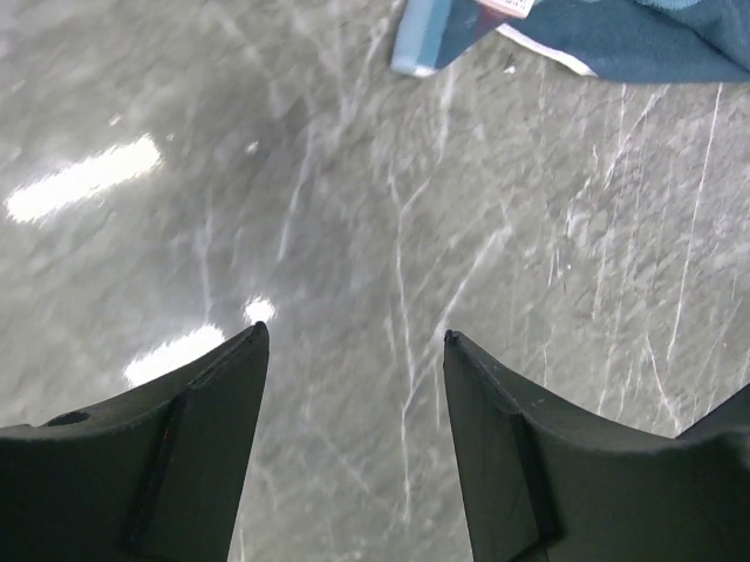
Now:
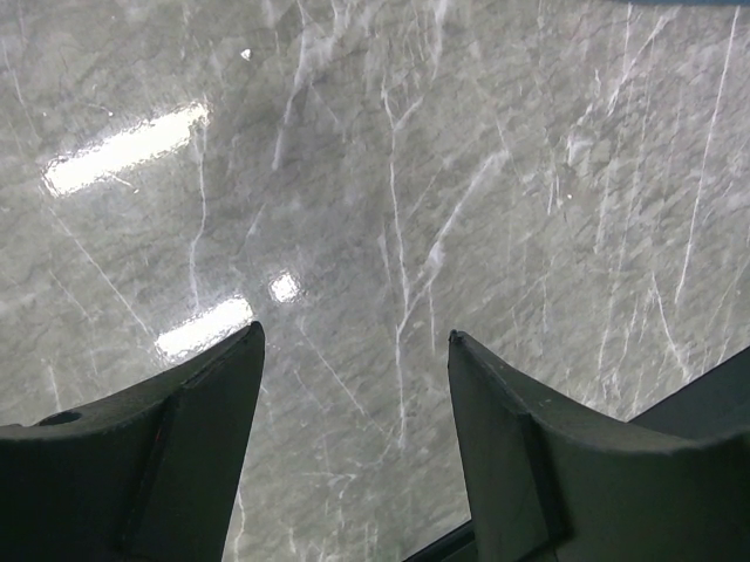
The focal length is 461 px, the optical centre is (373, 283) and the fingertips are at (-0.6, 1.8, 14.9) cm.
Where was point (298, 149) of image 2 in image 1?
[304, 238]
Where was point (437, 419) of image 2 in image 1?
[441, 490]
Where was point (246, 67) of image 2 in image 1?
[253, 160]
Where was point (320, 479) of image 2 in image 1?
[325, 560]
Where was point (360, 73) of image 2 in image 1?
[367, 160]
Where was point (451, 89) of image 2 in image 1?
[457, 171]
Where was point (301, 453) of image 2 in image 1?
[306, 537]
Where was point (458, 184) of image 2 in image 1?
[463, 262]
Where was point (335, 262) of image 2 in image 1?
[341, 346]
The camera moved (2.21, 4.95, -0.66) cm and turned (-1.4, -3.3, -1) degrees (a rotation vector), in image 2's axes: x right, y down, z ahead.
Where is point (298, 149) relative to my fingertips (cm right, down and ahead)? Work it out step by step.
In image 1: (304, 238)
Lens distortion: small
With the camera's turn undone = (304, 238) rotated by (1.4, 3.3, 1) degrees = (332, 226)
Parallax in y = 226 - 149 = 77 px
Pixels from centre = 226 - 283 = -57 px
Depth = (focal length · move down - pixels from centre · move ahead) / parallax = (461 · 4.95 - (-57) · (-0.66)) / 77 = (2281.95 - 37.62) / 77 = 2244.33 / 77 = 29.1 cm
Right of the camera ≈ -4.8 cm
Down from the camera ≈ -8.6 cm
Offset = (right, down, depth) - fingertips = (-4.8, -8.6, 29.1) - (-0.6, 1.8, 14.9) = (-4.2, -10.4, 14.2) cm
Would closing now pinch that exact spot? no
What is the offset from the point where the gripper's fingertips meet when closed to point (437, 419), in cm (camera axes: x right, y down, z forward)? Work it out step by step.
In image 1: (441, 490)
Lens distortion: small
With the camera's turn undone = (441, 490) rotated by (1.4, 3.3, 1) degrees = (464, 480)
Parallax in y = 480 - 419 = 61 px
Pixels from centre = 480 - 283 = 197 px
Depth = (focal length · move down - pixels from centre · move ahead) / parallax = (461 · 4.95 - 197 · (-0.66)) / 61 = (2281.95 - (-130.02)) / 61 = 2411.97 / 61 = 39.5 cm
Right of the camera = (x - centre x) · depth / focal length = (437 - 373) · 39.5 / 461 = 5.5 cm
Down from the camera = (y - centre y) · depth / focal length = (419 - 283) · 39.5 / 461 = 11.7 cm
Offset = (right, down, depth) - fingertips = (5.5, 11.7, 39.5) - (-0.6, 1.8, 14.9) = (6.1, 9.9, 24.6) cm
Would closing now pinch that exact spot? no
